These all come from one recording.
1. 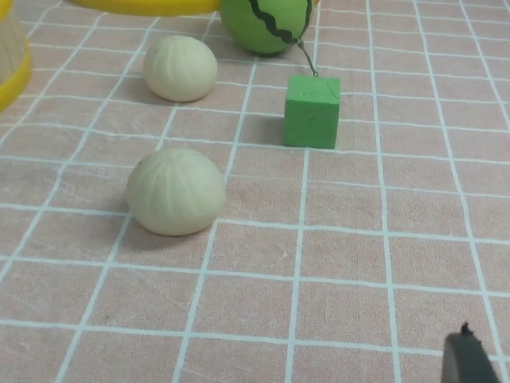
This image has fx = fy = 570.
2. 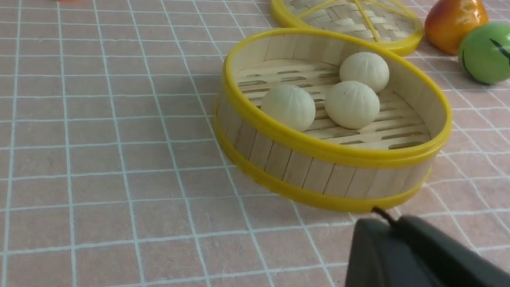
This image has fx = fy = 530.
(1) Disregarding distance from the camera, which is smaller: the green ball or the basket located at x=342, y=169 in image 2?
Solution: the green ball
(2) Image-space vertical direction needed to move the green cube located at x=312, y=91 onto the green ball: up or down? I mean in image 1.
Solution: up
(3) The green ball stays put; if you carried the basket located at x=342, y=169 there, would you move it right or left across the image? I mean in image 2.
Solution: right
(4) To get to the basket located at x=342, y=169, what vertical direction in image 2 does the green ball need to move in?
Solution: down
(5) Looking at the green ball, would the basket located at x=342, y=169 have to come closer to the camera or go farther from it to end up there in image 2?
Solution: farther
